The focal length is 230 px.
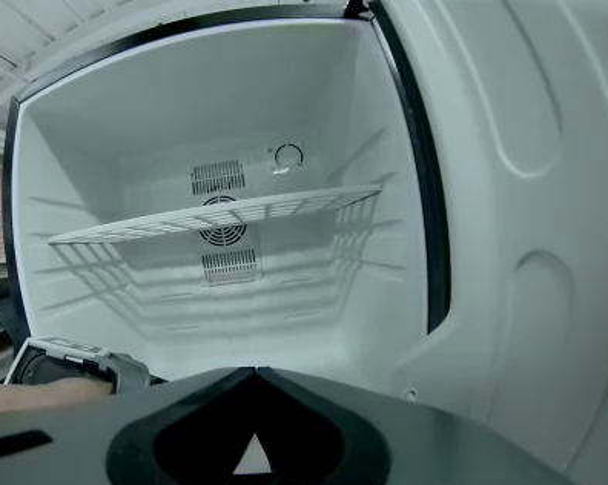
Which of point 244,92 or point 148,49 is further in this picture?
point 244,92

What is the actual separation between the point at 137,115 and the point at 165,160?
11.5 centimetres

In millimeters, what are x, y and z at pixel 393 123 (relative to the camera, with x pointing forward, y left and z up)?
(182, -76, 97)

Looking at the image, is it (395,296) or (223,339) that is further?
(223,339)

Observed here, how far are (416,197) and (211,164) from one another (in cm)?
30.6

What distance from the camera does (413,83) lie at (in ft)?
0.463

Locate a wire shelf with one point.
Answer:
[215,215]

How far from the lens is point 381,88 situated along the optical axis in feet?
0.605

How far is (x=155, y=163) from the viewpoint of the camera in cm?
32.6

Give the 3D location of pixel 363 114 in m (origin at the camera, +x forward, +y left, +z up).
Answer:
(0.222, -0.062, 0.127)

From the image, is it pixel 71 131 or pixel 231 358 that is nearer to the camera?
pixel 71 131

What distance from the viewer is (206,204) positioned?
1.132 ft

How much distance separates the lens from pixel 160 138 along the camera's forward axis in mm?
284

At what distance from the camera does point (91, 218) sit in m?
0.239

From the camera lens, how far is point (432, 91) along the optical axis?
12.1cm

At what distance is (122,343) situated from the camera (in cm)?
26.1

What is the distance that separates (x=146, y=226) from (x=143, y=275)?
0.606 ft

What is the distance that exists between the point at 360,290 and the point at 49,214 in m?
0.385
